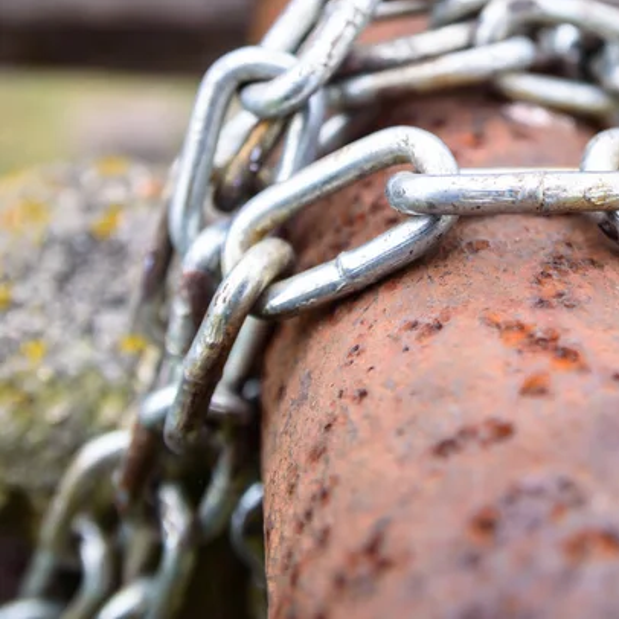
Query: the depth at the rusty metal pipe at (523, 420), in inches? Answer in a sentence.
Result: Its depth is about 8.2 inches.
